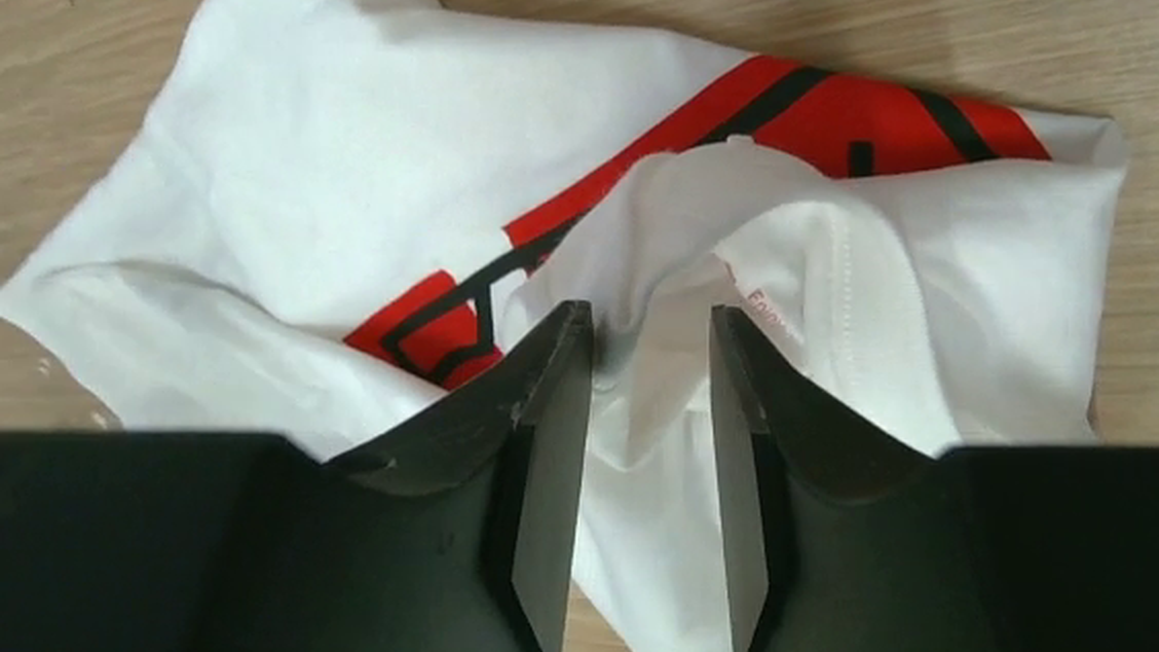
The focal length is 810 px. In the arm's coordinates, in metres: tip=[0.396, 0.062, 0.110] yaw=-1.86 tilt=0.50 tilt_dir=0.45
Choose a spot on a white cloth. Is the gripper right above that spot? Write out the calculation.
White cloth: pixel (354, 173)
Where the gripper would land: (705, 223)
Offset right in the picture ≈ -0.137 m
Offset up in the picture ≈ -0.031 m, after correcting for the viewing angle (in raw pixels, the point is above the landing spot)
Picture right, in the arm's axes = (cos(yaw), sin(yaw)) = (cos(-1.86), sin(-1.86)) = (-0.285, -0.958)
Picture up, in the arm's axes = (-sin(yaw), cos(yaw)) = (0.958, -0.285)
Move = offset right · picture right + offset up · picture up = -0.137 · (-0.285, -0.958) + (-0.031) · (0.958, -0.285) = (0.009, 0.140) m
Goal = tip + move = (0.396, 0.062) + (0.009, 0.140) = (0.405, 0.202) m
Length of the move = √(0.009² + 0.140²) = 0.140 m
Lined up (within 0.02 m)? 0.140 ≥ 0.02, so no
